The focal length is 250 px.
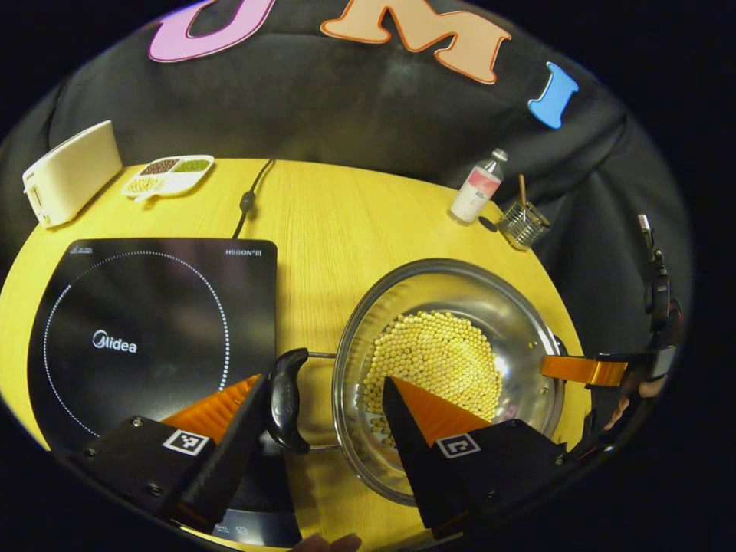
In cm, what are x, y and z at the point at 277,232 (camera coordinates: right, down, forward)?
(-11.4, -6.4, 29.3)

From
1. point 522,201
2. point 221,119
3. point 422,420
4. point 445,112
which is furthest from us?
point 522,201

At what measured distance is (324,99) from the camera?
0.34 m

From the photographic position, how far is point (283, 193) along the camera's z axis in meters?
0.35

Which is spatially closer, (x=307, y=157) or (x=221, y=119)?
(x=221, y=119)

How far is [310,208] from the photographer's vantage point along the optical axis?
0.35 m

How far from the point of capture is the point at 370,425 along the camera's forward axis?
15.7cm

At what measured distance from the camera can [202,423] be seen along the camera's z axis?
0.07m

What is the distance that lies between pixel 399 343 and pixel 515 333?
145 mm

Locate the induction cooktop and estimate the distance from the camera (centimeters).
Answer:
[144,338], 11.2 centimeters

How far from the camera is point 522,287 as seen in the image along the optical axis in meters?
0.39

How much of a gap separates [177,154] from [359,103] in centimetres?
39.5

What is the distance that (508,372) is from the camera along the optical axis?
0.743 ft

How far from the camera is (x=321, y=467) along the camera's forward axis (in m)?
0.13

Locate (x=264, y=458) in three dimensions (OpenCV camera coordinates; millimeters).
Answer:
(-55, 125, 98)

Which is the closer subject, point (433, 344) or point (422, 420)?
point (422, 420)

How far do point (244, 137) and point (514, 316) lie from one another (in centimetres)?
55.7

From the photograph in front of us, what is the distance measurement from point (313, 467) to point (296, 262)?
0.780 ft
